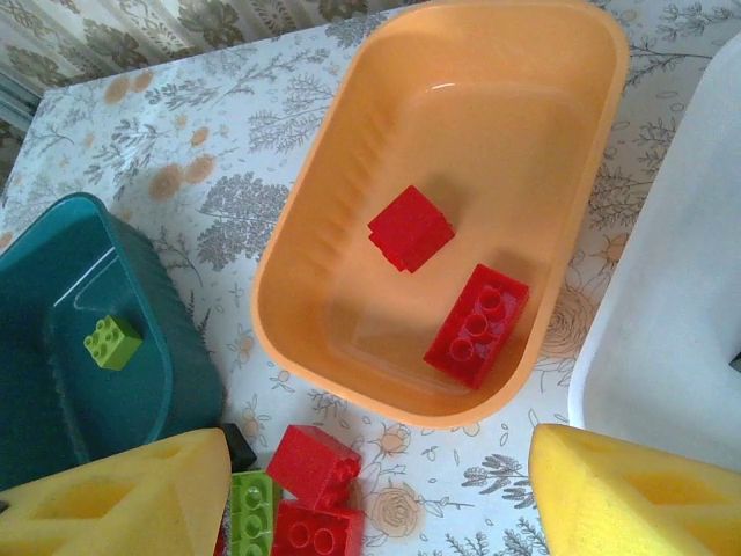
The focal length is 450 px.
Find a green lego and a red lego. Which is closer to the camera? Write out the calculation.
Green lego: pixel (114, 341), depth: about 35.5 cm
Red lego: pixel (475, 333), depth: about 25.4 cm
Comparison: 25.4 < 35.5
Answer: red lego
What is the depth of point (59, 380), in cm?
39.1
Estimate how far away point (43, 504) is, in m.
0.064
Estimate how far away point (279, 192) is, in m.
0.371
